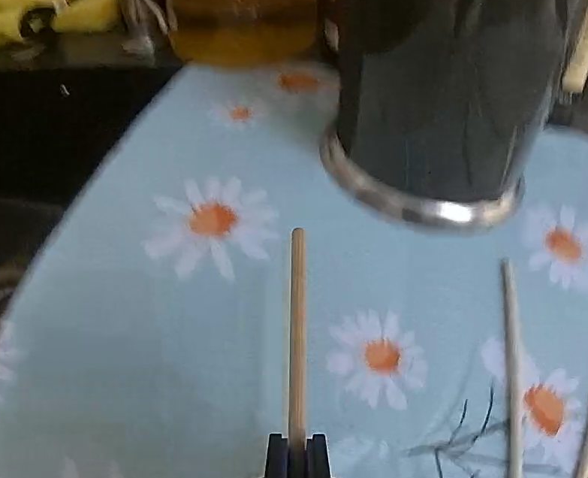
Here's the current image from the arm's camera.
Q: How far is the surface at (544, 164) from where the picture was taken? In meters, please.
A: 0.264m
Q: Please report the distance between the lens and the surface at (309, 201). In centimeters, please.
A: 23.3cm
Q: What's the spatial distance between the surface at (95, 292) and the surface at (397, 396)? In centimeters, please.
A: 13.8cm
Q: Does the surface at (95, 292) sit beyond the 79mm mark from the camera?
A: Yes
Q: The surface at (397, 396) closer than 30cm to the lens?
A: Yes
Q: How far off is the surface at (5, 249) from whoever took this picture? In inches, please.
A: 18.1in
